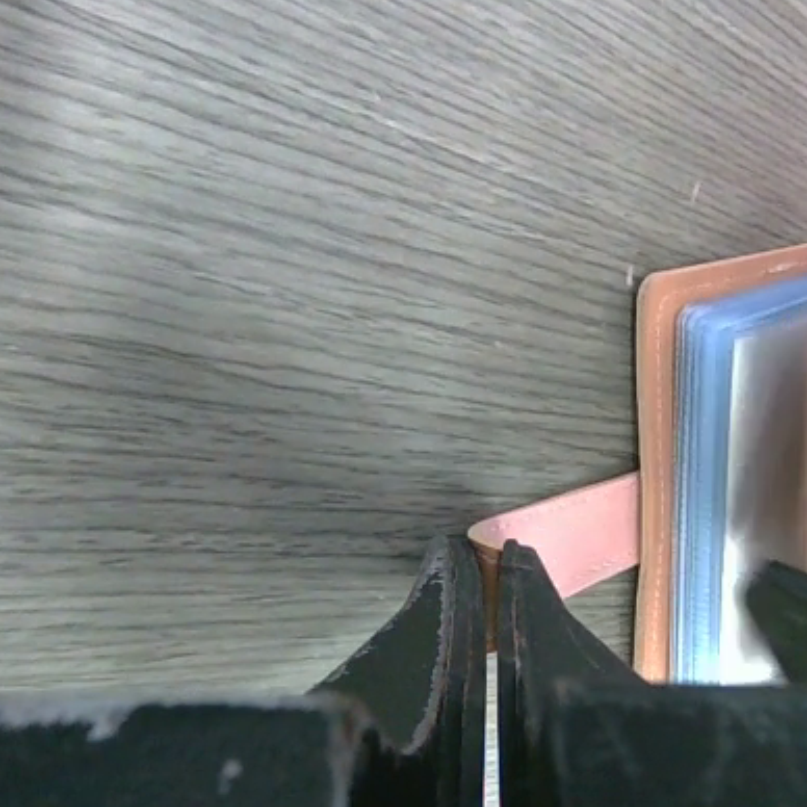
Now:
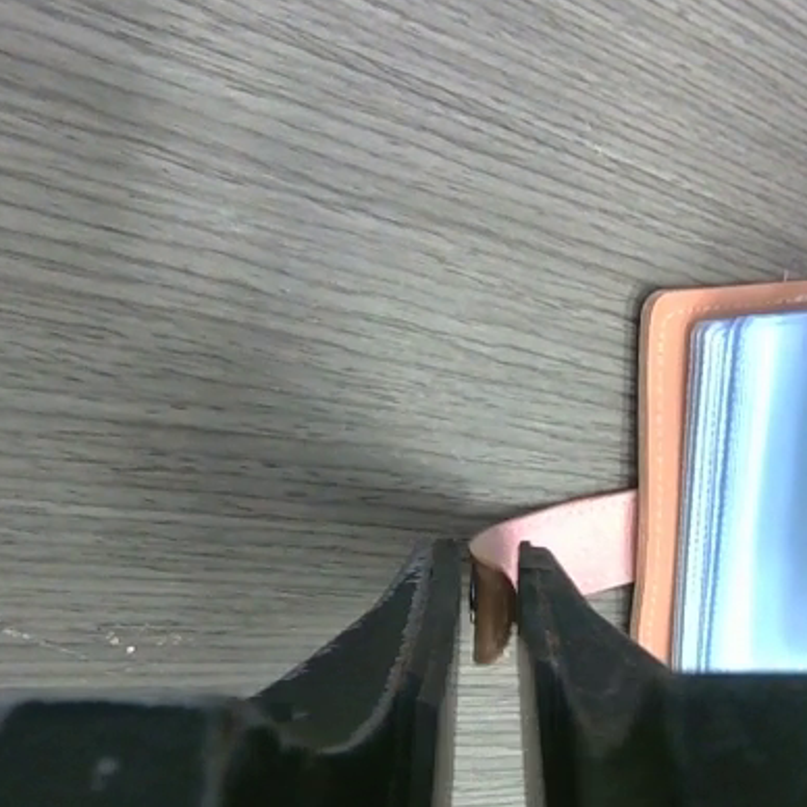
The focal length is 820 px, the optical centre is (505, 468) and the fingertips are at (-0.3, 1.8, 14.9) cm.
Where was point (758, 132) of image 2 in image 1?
[592, 105]
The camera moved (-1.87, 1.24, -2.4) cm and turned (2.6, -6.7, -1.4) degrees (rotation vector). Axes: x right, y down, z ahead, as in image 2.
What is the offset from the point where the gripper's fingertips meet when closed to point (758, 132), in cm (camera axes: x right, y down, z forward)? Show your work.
In image 1: (592, 105)
Lens distortion: small
Without the rotation = (592, 105) rotated by (-2.6, 6.7, 1.4) degrees = (697, 145)
Shift in x = 697 - 758 = -61 px
Pixels from centre = 697 - 505 = 192 px
Depth = (focal length × move right - pixels from centre × move ahead) / shift = (820 × (-1.87) - 192 × (-2.4)) / (-61) = (-1533.4 - (-460.8)) / (-61) = -1072.6 / (-61) = 17.6 cm
Right of the camera = (x - centre x) × depth / focal length = (758 - 505) × 17.6 / 820 = 5.4 cm
Down from the camera = (y - centre y) × depth / focal length = (132 - 468) × 17.6 / 820 = -7.2 cm
From the fingertips = (right, down, depth) - fingertips = (5.4, -7.2, 17.6) - (-0.3, 1.8, 14.9) = (5.7, -9.0, 2.7) cm
Between the fingers? no
